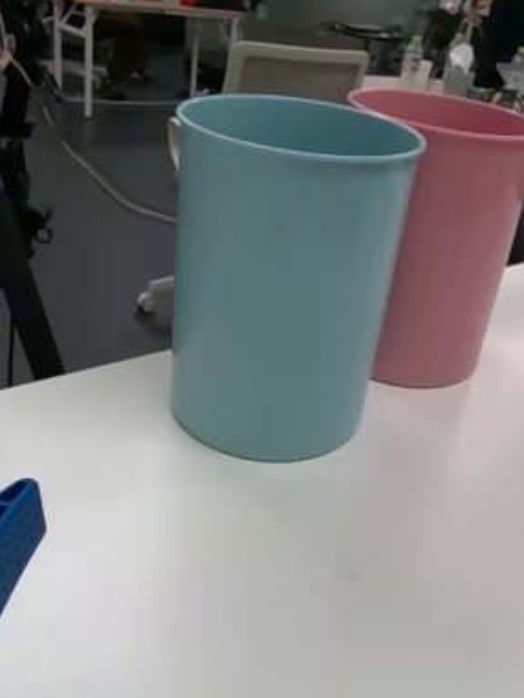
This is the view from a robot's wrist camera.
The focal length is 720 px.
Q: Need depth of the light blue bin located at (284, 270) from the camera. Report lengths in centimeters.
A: 39.3
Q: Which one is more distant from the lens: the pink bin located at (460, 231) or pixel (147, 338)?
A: pixel (147, 338)
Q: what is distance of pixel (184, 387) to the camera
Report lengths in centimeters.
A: 47.1
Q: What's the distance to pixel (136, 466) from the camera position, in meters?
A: 0.452
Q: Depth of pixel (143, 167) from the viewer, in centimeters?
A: 361.3
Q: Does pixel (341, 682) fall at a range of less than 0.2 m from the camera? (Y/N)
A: N
